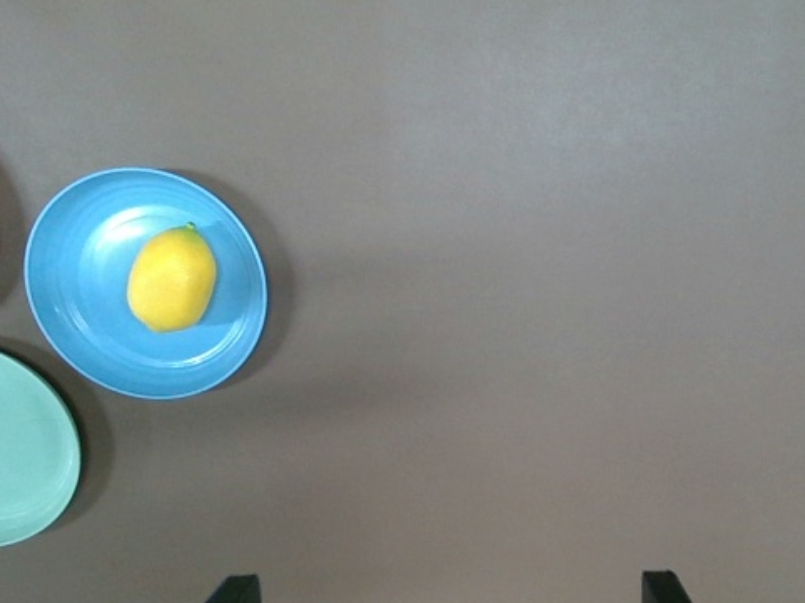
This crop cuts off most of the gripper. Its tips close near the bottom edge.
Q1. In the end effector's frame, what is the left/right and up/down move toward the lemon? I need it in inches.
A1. Left: 9.2 inches, up: 3.2 inches.

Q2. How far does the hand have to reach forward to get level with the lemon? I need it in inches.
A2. 13.6 inches.

